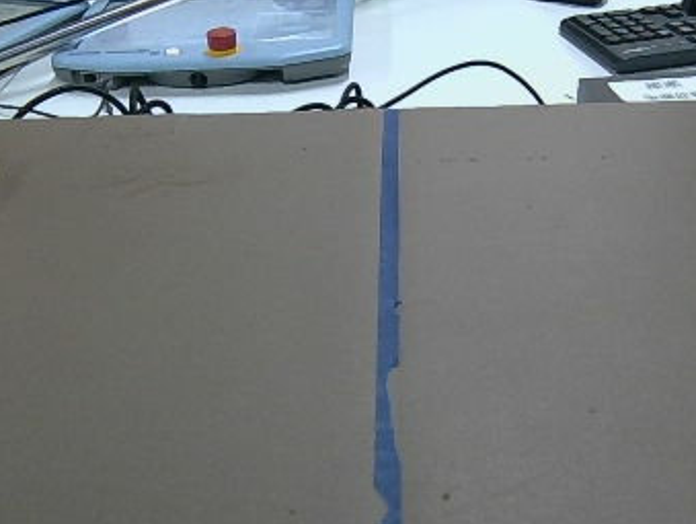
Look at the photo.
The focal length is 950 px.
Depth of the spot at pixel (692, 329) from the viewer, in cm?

Approx. 41.1 centimeters

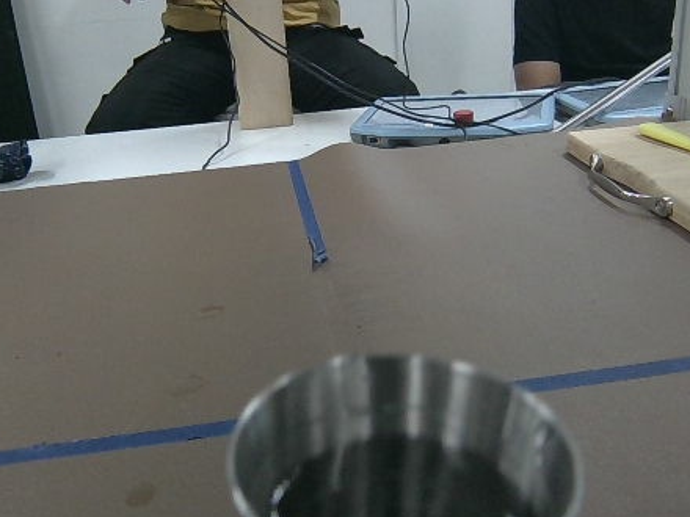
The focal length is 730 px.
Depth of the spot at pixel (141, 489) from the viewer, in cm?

Approx. 27.7 centimeters

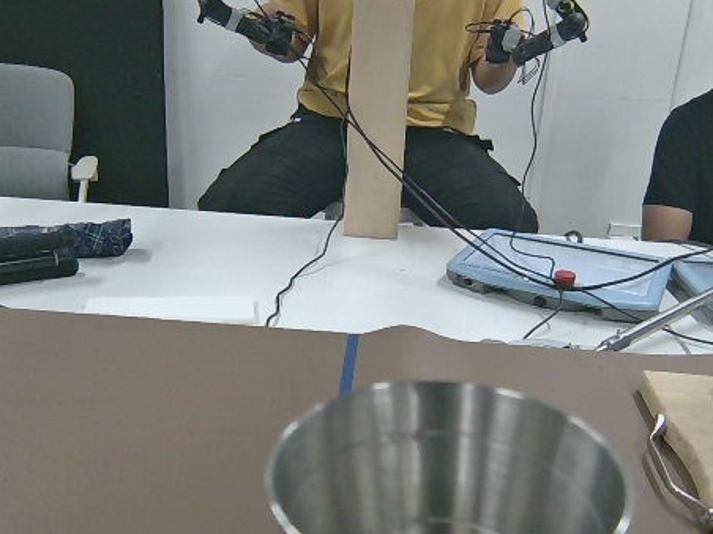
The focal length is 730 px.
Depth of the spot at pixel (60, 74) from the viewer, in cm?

Approx. 225.7 centimeters

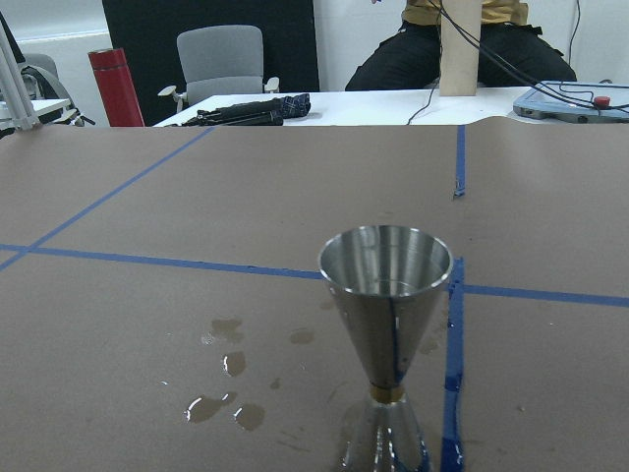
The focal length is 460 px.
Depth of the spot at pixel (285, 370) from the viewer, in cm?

Approx. 28.0 centimeters

